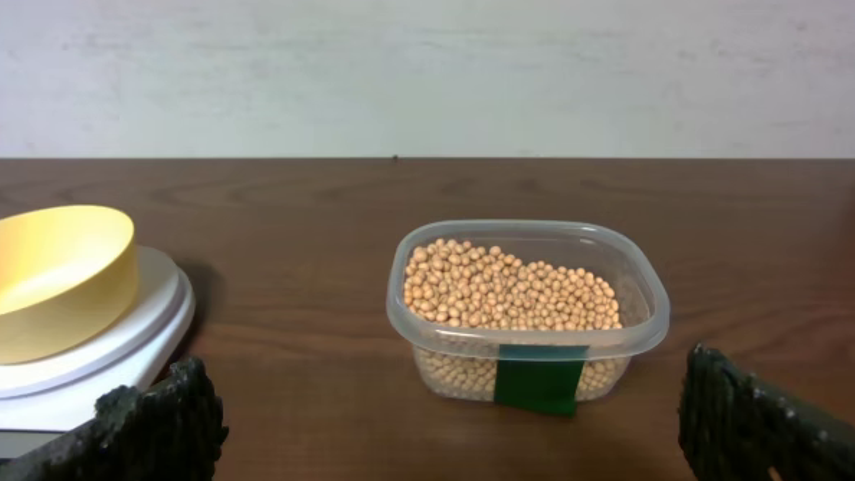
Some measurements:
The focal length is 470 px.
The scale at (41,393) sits 291 mm from the gripper's fingertips.
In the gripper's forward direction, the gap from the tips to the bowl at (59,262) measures 217 mm.
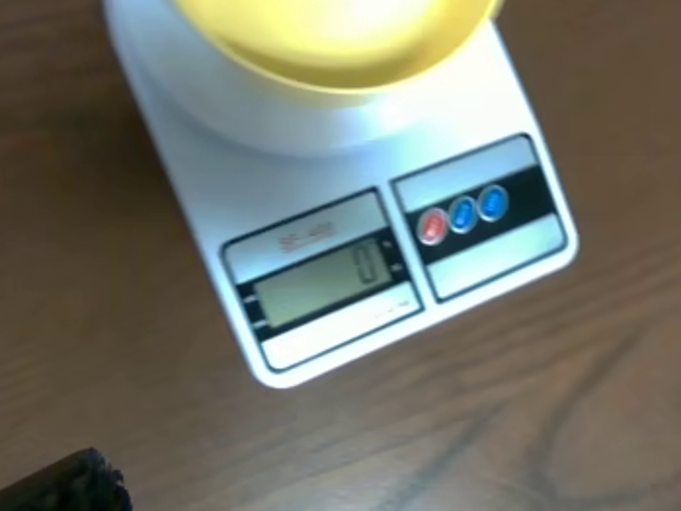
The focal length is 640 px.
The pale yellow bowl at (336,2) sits 204 mm from the gripper's fingertips.
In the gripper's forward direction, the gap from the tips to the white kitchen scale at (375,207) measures 174 mm.
